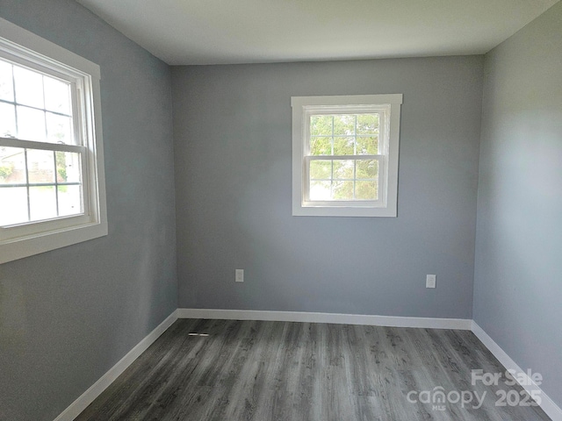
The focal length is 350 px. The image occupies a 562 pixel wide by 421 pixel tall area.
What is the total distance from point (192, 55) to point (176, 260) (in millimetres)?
1955

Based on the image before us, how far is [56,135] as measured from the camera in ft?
6.69

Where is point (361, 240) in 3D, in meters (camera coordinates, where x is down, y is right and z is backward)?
(0.29, 0.77, -3.35)

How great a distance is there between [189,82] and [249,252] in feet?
5.76

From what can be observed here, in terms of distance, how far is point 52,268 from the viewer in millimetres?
1909

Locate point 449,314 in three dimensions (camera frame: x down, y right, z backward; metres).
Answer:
(0.99, 1.60, -3.31)

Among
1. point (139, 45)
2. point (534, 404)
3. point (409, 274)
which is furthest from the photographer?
point (409, 274)

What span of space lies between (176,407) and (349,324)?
180cm

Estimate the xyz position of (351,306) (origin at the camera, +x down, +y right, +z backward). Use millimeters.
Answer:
(941, 692, -3416)

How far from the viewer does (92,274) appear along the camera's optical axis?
7.38 ft

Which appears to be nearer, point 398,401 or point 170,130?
point 398,401

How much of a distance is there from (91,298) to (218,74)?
2249 millimetres

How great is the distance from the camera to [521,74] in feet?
8.14

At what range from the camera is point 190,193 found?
3475 millimetres

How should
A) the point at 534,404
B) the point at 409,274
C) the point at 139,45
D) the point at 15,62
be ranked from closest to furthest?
the point at 15,62, the point at 534,404, the point at 139,45, the point at 409,274

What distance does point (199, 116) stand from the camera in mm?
3387

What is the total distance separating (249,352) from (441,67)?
2969 millimetres

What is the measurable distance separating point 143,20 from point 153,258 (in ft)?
6.07

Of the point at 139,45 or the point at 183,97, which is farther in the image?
the point at 183,97

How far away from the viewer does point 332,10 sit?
217 centimetres

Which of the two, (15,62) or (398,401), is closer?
(15,62)

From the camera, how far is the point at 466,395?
231 centimetres

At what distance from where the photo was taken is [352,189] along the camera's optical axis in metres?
3.37
